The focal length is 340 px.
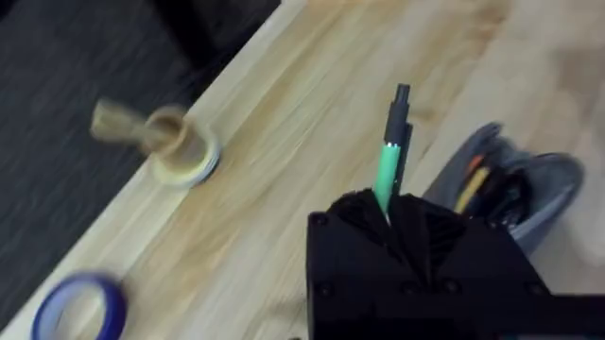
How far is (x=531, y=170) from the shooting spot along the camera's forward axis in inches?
13.46

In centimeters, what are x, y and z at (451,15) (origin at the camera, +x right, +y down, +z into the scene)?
(21.4, -22.3, 48.5)

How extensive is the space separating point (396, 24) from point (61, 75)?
2.058m

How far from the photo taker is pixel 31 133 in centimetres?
177.0

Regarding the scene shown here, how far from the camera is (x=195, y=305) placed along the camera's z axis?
0.381 metres

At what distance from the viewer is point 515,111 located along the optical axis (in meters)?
0.409

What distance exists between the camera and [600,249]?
0.335m

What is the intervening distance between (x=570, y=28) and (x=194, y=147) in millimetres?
500

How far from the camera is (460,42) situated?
1.520ft

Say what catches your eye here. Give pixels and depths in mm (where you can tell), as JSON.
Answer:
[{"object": "open bag", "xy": [534, 184], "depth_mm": 338}, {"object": "blue ring", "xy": [80, 307]}, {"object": "green pen", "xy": [389, 156]}, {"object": "tape roll", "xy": [209, 158], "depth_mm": 436}]

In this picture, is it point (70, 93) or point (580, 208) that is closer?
point (580, 208)

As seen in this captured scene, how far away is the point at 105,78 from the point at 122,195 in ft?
5.503

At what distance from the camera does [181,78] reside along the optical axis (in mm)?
1734

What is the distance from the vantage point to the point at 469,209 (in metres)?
0.334

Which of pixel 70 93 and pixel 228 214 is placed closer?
pixel 228 214

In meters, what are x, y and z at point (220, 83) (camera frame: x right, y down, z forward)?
(-0.117, -0.133, 0.509)

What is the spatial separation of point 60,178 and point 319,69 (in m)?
1.629

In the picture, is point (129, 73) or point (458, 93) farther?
point (129, 73)
